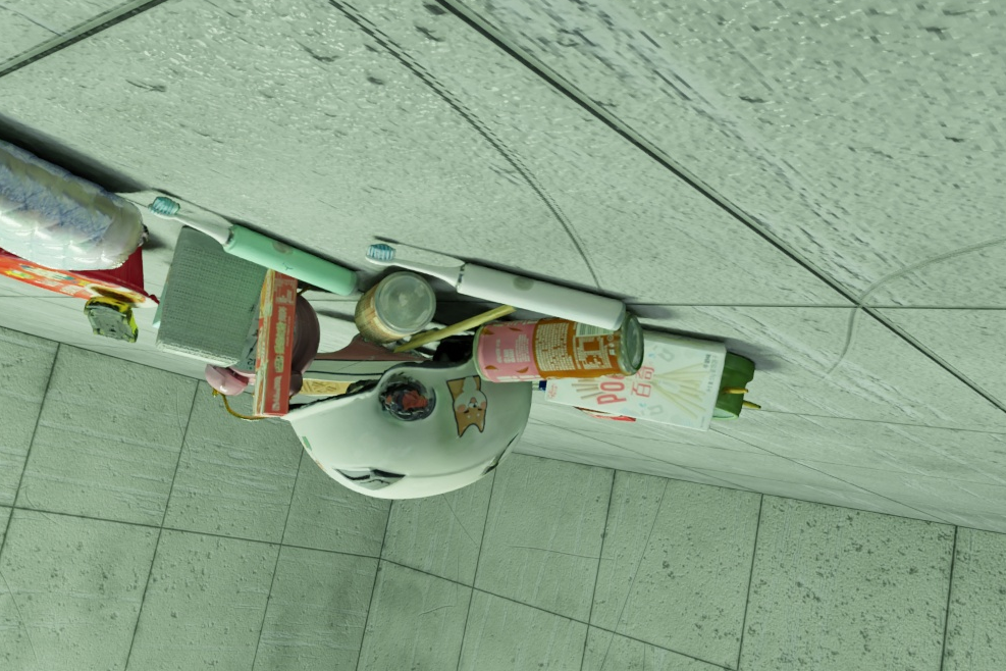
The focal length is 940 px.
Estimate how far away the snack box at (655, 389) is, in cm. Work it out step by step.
Endpoints: (548, 380), (714, 411)
Physical span ~ 16.0 cm
Apparent span = sqrt((714 - 548)**2 + (411 - 380)**2) = 169 px
Depth = focal length * physical span / apparent span = 940 * 16.0 / 169 = 89.0 cm
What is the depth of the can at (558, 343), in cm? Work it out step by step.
Endpoints: (474, 354), (643, 343)
Physical span ~ 15.4 cm
Apparent span = sqrt((643 - 474)**2 + (354 - 343)**2) = 169 px
Depth = focal length * physical span / apparent span = 940 * 15.4 / 169 = 85.7 cm
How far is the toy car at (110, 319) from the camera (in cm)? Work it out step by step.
Endpoints: (87, 319), (135, 319)
Physical span ~ 5.1 cm
Apparent span = 135 - 87 = 48 px
Depth = focal length * physical span / apparent span = 940 * 5.1 / 48 = 99.9 cm
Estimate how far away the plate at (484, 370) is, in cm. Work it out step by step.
Endpoints: (431, 361), (544, 375)
Physical span ~ 15.4 cm
Apparent span = sqrt((544 - 431)**2 + (375 - 361)**2) = 114 px
Depth = focal length * physical span / apparent span = 940 * 15.4 / 114 = 127.0 cm
